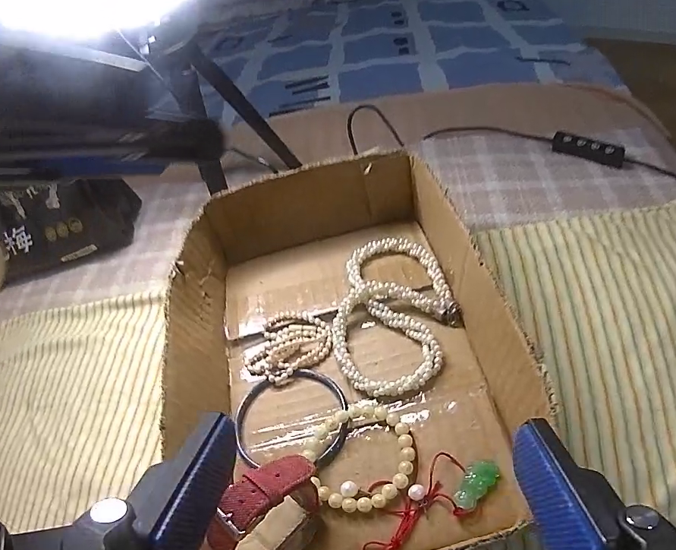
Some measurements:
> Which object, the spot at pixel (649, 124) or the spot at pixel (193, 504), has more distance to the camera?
the spot at pixel (649, 124)
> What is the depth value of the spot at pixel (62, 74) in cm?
8.2cm
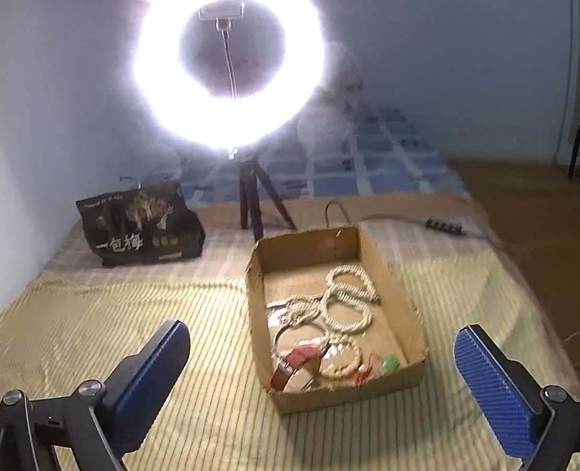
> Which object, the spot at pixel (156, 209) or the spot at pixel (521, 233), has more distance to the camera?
the spot at pixel (521, 233)
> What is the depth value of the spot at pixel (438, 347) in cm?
34.6cm
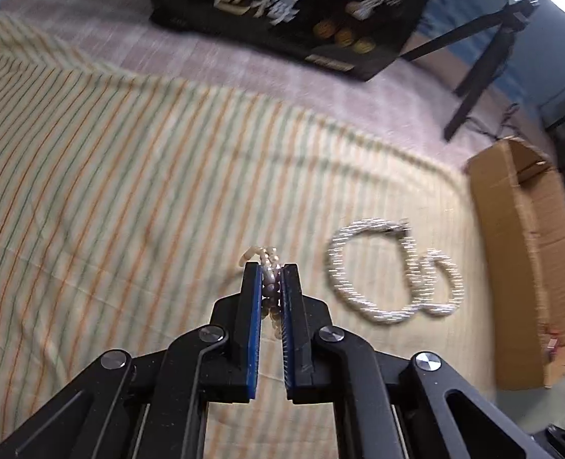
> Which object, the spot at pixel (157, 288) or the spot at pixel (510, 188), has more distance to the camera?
the spot at pixel (510, 188)
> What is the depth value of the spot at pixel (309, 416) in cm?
17.7cm
